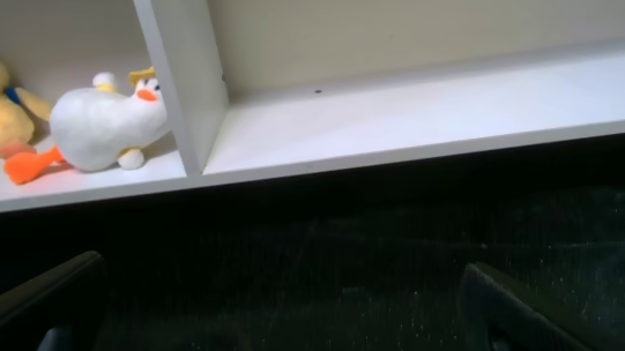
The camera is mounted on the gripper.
Query: Along the approach direction, how far must the gripper still advance to reach the white plush duck @ (106, 124) in centimeters? Digits only.
Result: 22.1
Query: In which direction and by how much should the end effector translate sideways to align with the white plush duck @ (106, 124) in centimeters? Digits only. Use signs: + is right.
Result: -16.1
